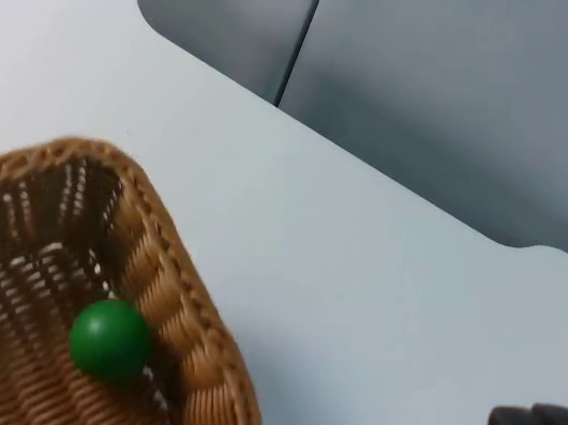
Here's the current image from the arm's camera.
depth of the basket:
0.41 meters.
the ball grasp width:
0.05 meters.
